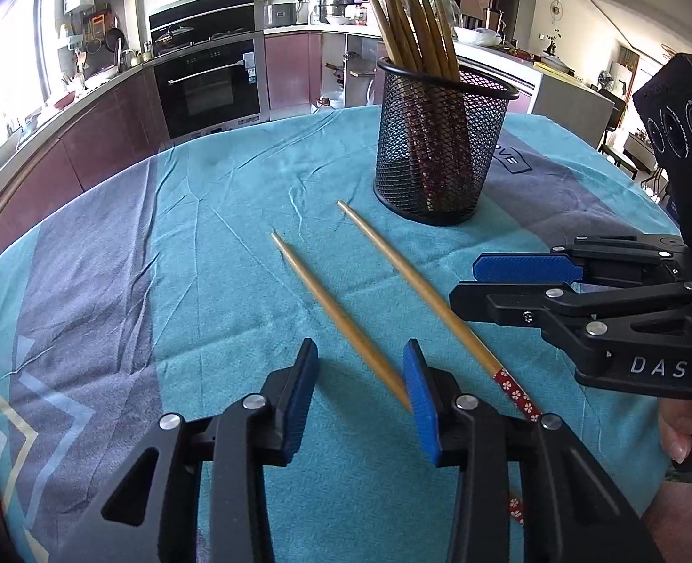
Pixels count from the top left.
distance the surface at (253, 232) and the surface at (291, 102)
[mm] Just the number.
2283
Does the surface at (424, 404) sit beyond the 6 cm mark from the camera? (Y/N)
Y
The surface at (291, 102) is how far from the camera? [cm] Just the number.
195.6
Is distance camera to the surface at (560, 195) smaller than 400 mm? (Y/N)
Y
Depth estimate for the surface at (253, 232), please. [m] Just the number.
0.177
